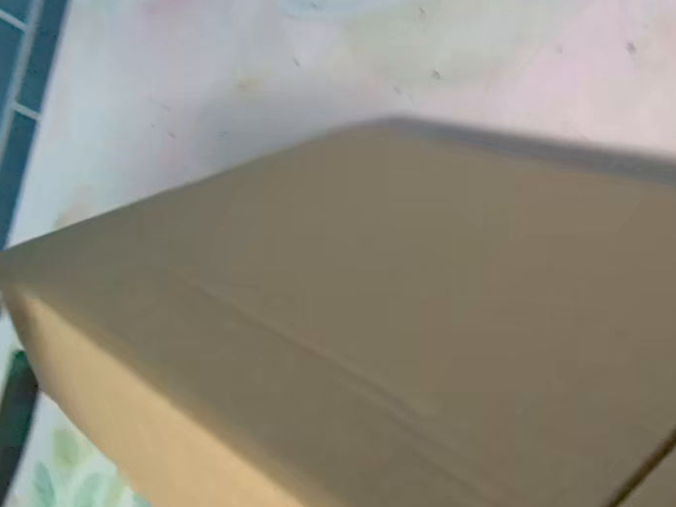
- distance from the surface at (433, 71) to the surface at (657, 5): 104 millimetres.
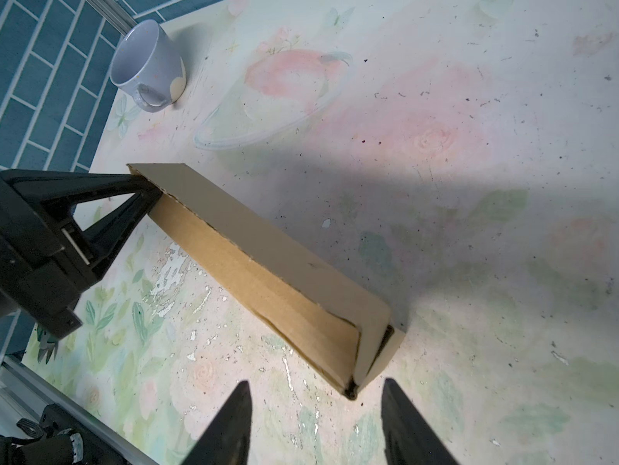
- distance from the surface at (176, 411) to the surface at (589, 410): 409 millimetres.
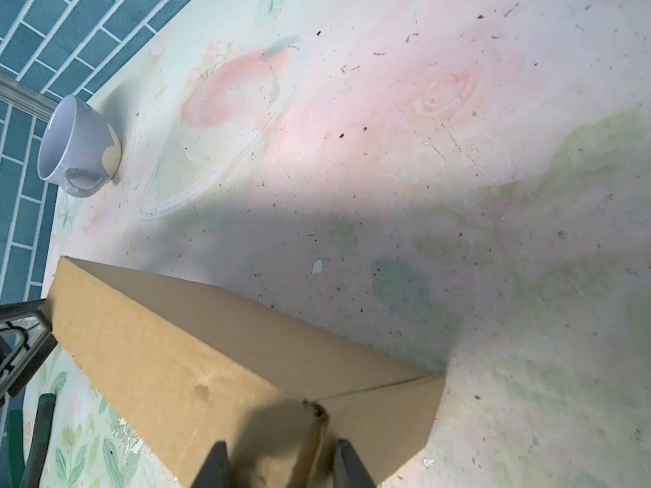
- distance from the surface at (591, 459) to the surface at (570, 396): 26 millimetres.
